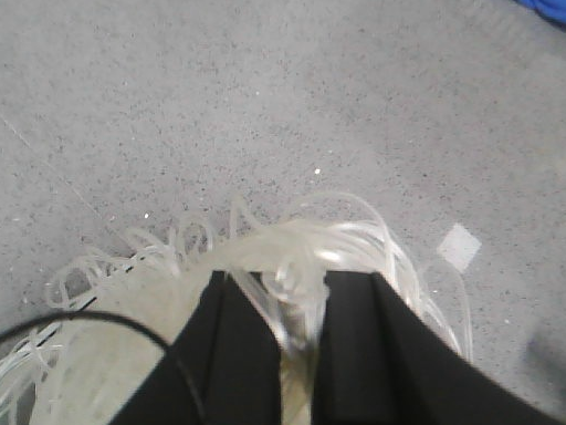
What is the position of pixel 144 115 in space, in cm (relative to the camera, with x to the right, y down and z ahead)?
(-10.9, -7.7, 42.9)

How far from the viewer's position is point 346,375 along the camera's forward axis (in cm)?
8.7

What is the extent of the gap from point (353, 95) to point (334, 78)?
2.5 cm

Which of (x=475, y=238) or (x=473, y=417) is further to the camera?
(x=475, y=238)

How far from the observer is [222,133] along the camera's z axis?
44.4 cm

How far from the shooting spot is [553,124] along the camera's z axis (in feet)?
1.942

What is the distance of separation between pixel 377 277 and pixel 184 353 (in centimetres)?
4.6

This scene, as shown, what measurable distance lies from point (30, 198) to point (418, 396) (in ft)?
1.154

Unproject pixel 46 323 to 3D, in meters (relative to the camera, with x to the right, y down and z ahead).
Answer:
(-0.139, 0.065, 0.331)

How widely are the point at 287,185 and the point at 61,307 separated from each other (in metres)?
0.189

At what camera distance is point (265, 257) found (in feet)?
0.407

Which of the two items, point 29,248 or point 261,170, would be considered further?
point 261,170

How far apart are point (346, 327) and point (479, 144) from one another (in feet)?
1.588

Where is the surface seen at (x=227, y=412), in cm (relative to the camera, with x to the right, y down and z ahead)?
(-0.8, 2.7, 7.6)

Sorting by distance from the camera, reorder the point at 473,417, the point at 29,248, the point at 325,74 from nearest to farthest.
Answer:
the point at 473,417 → the point at 29,248 → the point at 325,74

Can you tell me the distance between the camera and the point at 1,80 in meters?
0.405

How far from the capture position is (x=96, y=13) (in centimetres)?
46.2

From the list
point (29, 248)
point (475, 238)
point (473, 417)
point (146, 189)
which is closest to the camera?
point (473, 417)

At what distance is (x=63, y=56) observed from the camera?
0.431 m

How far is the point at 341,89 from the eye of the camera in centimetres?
51.1

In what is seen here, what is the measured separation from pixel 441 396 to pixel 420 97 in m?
0.504

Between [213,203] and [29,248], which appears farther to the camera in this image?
[213,203]

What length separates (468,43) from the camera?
0.612m
